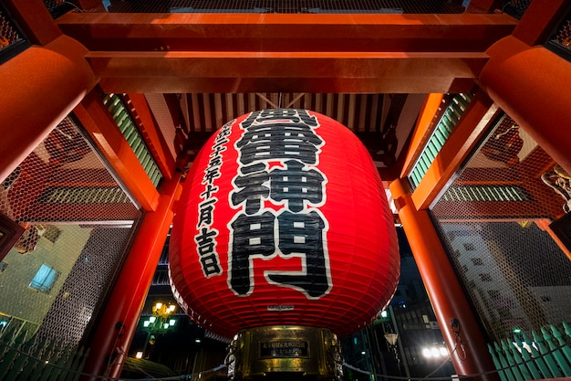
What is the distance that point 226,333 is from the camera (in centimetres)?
180

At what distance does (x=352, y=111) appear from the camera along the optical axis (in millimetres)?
5285

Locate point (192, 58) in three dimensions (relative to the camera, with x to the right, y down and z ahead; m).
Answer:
(-1.01, -1.41, 2.89)

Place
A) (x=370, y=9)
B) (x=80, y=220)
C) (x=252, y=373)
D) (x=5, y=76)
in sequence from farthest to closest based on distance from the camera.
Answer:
(x=80, y=220) > (x=370, y=9) > (x=5, y=76) > (x=252, y=373)

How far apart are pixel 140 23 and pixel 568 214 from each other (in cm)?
543

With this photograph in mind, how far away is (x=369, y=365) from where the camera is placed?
18.1m

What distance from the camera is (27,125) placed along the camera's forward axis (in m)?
1.93

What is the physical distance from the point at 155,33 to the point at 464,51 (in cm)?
340

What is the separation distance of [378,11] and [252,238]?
3574 millimetres

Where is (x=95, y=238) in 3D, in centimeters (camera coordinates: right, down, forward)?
(-330, 82, 466)

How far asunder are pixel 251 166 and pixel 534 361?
3580 millimetres

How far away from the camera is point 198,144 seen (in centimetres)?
530

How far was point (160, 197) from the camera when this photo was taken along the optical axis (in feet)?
15.0

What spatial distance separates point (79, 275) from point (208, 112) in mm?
3445

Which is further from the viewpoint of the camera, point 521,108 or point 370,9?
point 370,9

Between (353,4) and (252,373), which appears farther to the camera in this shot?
(353,4)

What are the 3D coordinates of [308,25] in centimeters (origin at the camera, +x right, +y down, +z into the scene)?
(25, -181, 294)

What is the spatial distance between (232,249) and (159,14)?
9.87 ft

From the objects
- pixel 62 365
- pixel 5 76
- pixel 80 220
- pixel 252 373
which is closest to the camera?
pixel 252 373

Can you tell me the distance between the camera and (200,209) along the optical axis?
1.70m

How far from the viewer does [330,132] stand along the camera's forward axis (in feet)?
6.94

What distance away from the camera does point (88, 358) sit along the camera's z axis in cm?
302

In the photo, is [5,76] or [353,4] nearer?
[5,76]
